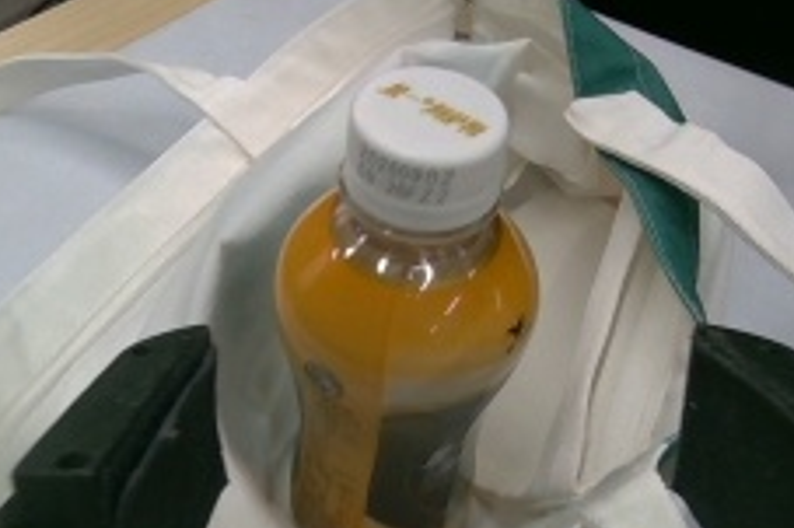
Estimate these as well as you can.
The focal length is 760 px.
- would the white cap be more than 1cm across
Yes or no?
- yes
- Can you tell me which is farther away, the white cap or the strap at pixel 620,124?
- the strap
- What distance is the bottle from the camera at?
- 14.9cm
